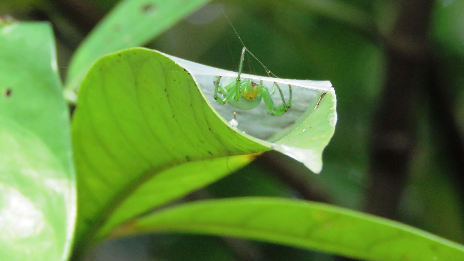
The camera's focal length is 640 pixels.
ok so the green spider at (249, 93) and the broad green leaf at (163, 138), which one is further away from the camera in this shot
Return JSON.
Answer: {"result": "green spider"}
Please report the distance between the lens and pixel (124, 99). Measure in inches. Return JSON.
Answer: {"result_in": 4.9}
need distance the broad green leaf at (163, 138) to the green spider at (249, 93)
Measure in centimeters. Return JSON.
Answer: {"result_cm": 2.9}
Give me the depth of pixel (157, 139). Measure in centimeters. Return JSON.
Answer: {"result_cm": 12.6}
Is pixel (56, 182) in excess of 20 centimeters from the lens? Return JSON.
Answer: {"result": false}
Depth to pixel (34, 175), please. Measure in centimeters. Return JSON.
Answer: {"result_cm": 12.1}
